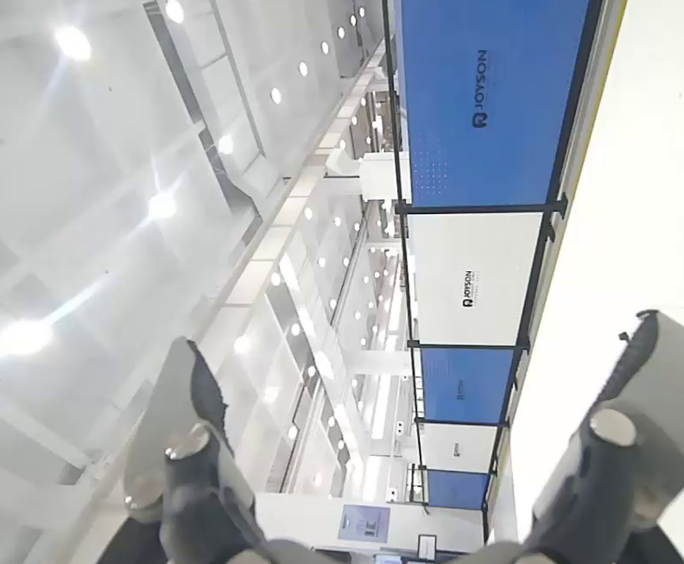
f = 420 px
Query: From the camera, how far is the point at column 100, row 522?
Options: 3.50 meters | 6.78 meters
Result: 3.50 meters
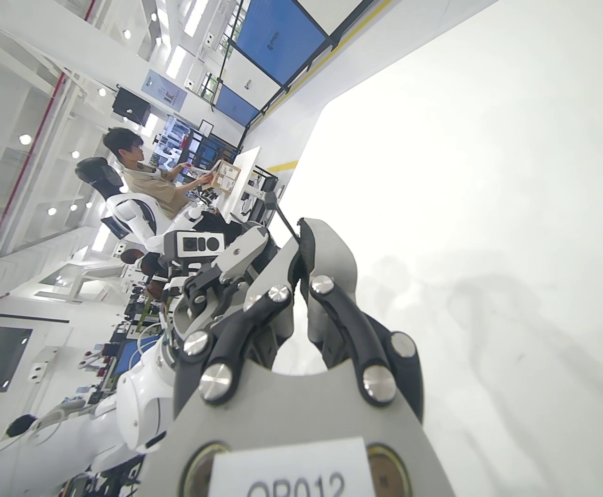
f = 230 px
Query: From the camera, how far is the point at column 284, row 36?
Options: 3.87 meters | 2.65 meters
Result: 2.65 meters
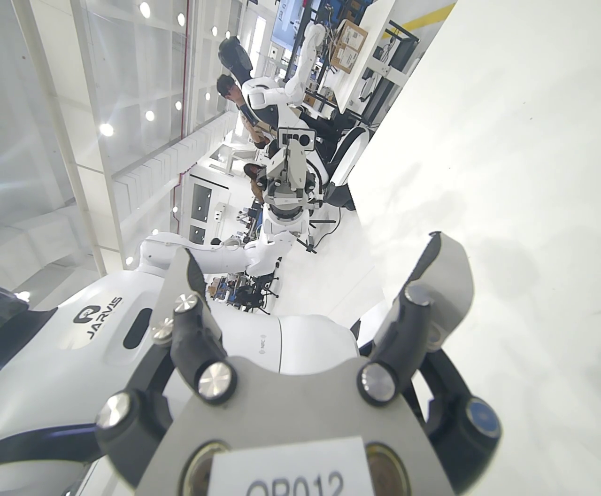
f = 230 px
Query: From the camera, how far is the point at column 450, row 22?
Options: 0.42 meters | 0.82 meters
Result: 0.42 meters
